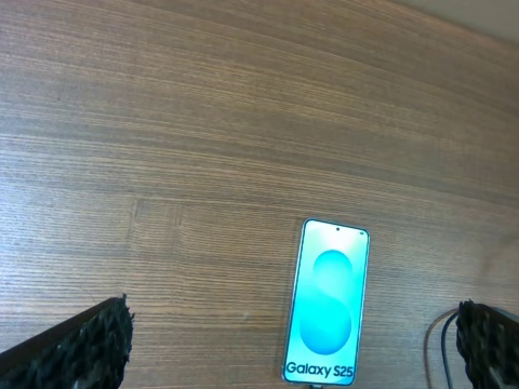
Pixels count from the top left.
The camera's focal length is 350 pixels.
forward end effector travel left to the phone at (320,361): 0.15 m.
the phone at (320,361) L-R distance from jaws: Right 0.02 m.
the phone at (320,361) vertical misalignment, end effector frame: Down 0.20 m.
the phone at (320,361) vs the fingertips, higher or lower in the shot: Lower.
